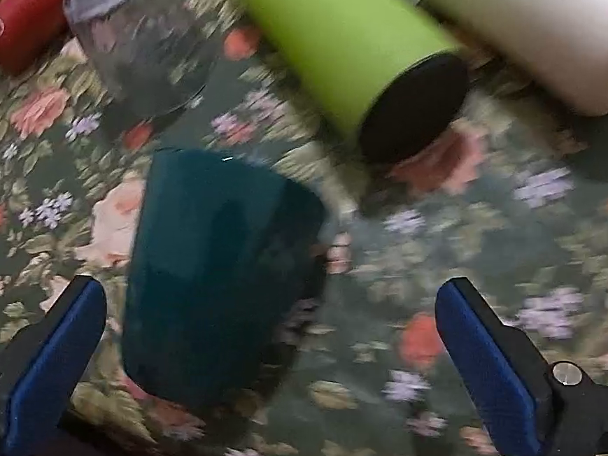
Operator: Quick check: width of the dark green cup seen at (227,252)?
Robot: 6.2cm
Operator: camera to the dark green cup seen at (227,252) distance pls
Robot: 13.2cm
